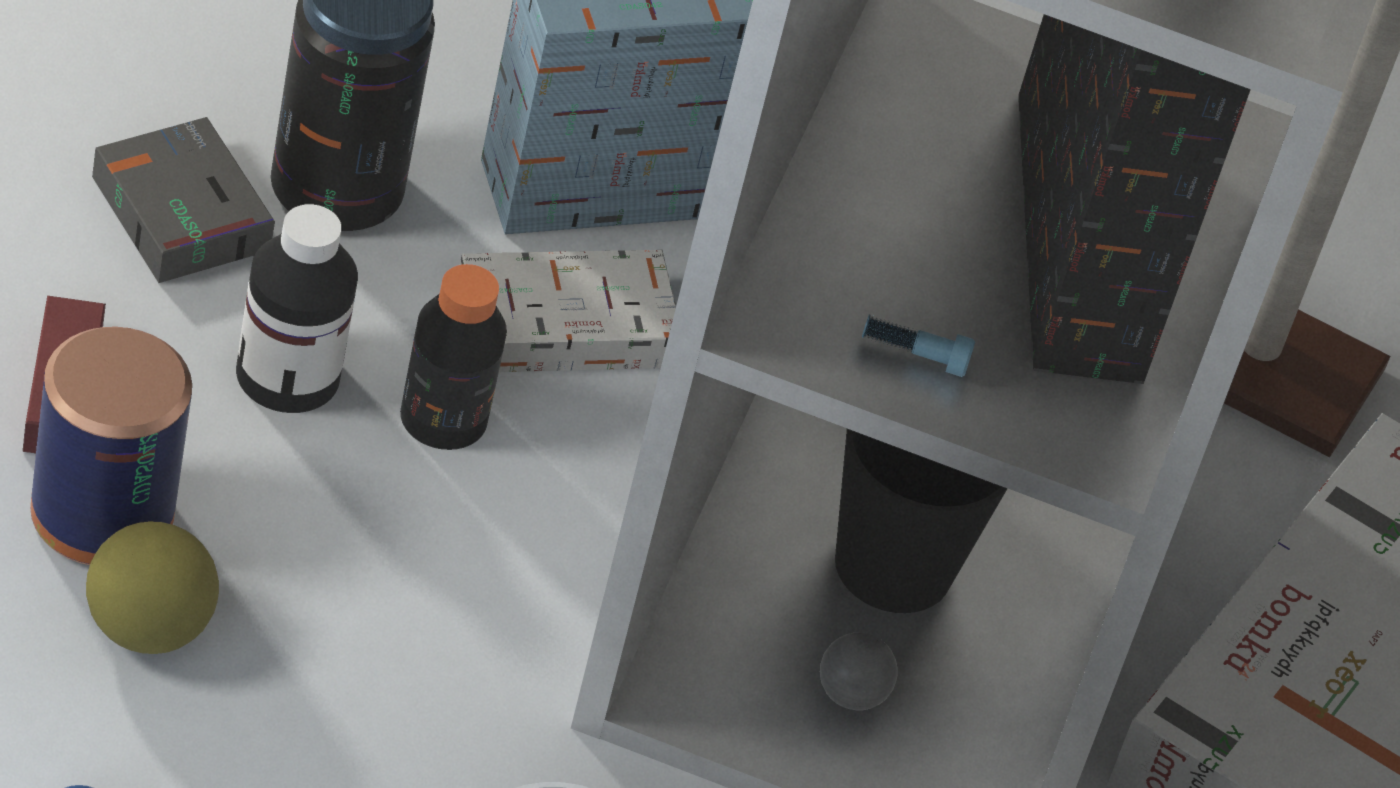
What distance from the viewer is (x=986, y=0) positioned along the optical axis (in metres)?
2.872

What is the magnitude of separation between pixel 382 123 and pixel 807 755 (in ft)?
1.388

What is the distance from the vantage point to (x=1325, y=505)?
2.569 meters

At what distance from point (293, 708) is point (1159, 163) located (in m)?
0.561

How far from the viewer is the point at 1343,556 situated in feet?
8.358

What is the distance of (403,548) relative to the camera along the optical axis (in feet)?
8.254

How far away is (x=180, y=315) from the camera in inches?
102.21

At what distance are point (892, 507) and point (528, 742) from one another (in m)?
0.220

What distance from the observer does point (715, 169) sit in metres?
2.151

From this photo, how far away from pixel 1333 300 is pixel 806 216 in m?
0.550

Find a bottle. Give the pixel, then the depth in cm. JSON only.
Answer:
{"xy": [297, 314], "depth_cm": 250.6}

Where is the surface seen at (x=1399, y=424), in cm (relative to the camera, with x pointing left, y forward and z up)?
(-38.0, 261.8, -1.7)

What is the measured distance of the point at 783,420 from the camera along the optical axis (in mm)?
2600

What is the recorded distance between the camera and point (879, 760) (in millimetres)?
2457

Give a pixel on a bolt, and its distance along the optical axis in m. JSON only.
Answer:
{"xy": [924, 344], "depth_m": 2.242}

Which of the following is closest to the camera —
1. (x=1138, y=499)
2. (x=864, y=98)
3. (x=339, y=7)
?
(x=1138, y=499)

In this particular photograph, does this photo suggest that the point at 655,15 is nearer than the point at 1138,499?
No

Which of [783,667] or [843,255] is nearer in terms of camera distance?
[843,255]

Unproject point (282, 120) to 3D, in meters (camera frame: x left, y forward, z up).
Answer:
(0.227, 2.623, 0.149)
